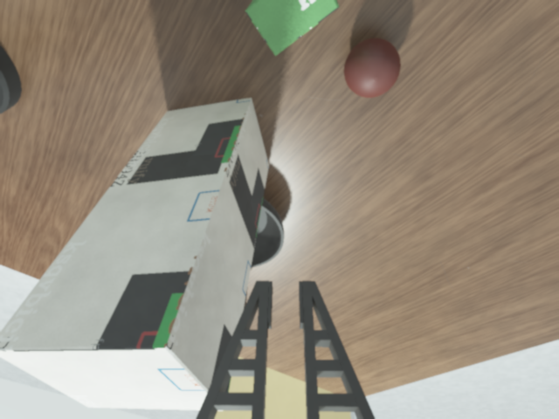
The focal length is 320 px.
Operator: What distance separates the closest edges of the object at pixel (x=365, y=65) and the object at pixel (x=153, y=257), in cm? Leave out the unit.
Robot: 8.5
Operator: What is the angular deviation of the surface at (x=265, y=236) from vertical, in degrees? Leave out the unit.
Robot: 54
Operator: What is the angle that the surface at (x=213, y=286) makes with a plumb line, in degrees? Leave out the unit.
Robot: 0
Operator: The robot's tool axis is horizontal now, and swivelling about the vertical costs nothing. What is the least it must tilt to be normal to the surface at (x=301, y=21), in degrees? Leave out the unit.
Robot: 90
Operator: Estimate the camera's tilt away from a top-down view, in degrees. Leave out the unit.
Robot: 42
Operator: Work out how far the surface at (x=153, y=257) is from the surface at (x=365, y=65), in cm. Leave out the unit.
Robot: 19.4
